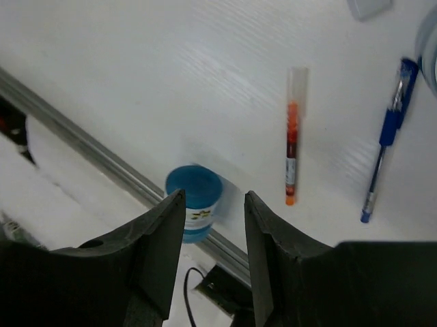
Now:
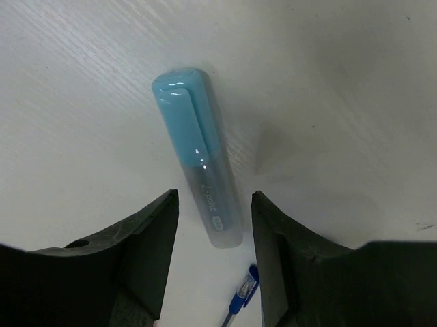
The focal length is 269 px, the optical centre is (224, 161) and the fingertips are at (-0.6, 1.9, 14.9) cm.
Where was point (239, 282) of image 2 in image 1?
[390, 90]
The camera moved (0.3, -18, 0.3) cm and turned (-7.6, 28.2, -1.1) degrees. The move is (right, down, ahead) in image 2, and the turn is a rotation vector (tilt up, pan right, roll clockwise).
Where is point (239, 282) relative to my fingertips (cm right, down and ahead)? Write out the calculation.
Same point in image 1: (390, 90)
Lens distortion: small
Without the rotation = (390, 90) rotated by (7.6, -28.2, 1.1) degrees = (245, 66)
Disparity in y = 66 - 282 = -216 px
Pixels from centre = 66 - 161 = -95 px
Depth = (focal length * move down - pixels from centre * move ahead) / disparity = (269 * (-18) - (-95) * 0.3) / (-216) = (-4842 - (-28.5)) / (-216) = -4813.5 / (-216) = 22.3 cm
Right of the camera = (x - centre x) * depth / focal length = (239 - 224) * 22.3 / 269 = 1.2 cm
Down from the camera = (y - centre y) * depth / focal length = (282 - 161) * 22.3 / 269 = 10.0 cm
From the fingertips = (right, down, depth) - fingertips = (1.2, 10.0, 22.3) - (-0.6, 1.9, 14.9) = (1.8, 8.1, 7.4) cm
Is that point where the fingertips would close? no
